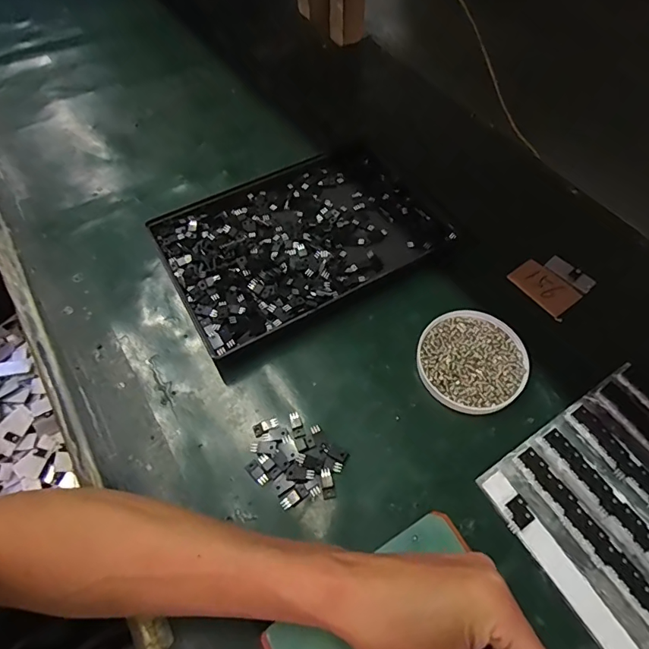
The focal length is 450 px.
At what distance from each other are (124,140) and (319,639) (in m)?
0.598

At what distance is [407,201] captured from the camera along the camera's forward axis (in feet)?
1.701

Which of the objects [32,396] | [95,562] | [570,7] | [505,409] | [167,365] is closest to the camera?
[95,562]

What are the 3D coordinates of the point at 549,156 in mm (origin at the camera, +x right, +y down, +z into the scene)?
(983, -734, 1912)

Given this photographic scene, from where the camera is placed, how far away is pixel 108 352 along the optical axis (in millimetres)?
438

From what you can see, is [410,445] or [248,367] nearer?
[410,445]

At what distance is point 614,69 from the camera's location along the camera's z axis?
5.671 feet

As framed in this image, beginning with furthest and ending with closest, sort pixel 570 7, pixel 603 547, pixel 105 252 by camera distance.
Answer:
1. pixel 570 7
2. pixel 105 252
3. pixel 603 547

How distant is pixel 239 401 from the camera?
1.358ft

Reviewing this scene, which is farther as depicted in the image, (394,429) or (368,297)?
(368,297)

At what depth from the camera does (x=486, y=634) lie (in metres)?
0.226

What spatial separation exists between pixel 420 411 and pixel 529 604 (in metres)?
0.159

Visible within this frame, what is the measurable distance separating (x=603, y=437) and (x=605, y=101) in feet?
6.442

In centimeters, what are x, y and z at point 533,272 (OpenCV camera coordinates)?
(22.3, -5.5, 47.0)

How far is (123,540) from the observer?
11.38 inches

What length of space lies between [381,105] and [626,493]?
595mm

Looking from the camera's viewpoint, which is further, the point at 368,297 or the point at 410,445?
the point at 368,297

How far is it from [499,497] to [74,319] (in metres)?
0.427

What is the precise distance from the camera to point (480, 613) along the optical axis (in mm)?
226

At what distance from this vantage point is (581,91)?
1.809 meters

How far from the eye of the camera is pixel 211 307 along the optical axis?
0.446 metres

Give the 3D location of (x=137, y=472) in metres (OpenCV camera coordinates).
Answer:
(-0.152, 0.120, 0.376)

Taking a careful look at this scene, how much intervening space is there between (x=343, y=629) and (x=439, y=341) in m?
0.253
